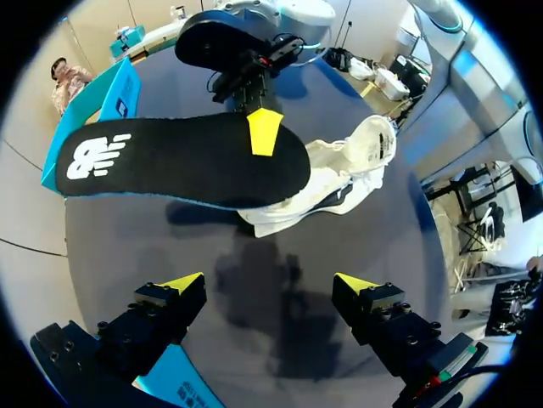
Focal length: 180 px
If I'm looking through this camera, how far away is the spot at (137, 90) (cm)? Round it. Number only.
37
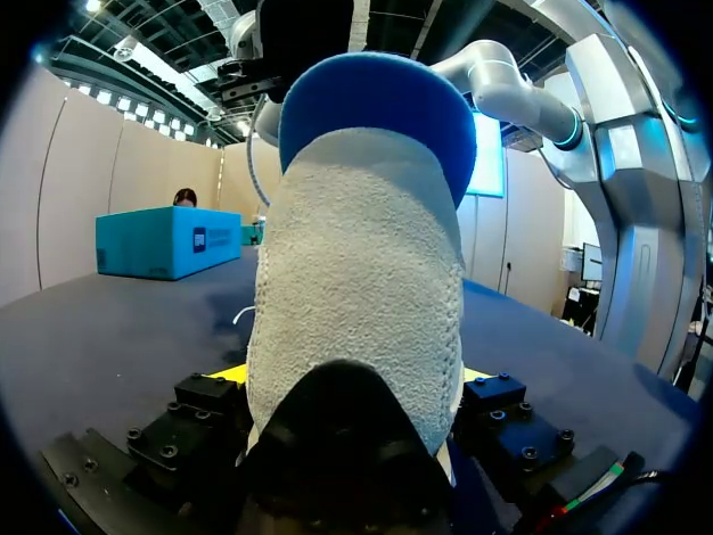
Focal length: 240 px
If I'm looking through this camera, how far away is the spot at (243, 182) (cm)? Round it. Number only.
243
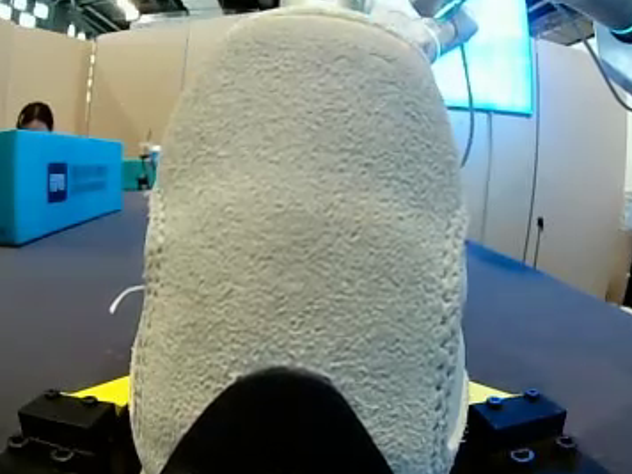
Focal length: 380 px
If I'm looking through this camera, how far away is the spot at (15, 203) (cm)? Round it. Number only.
34
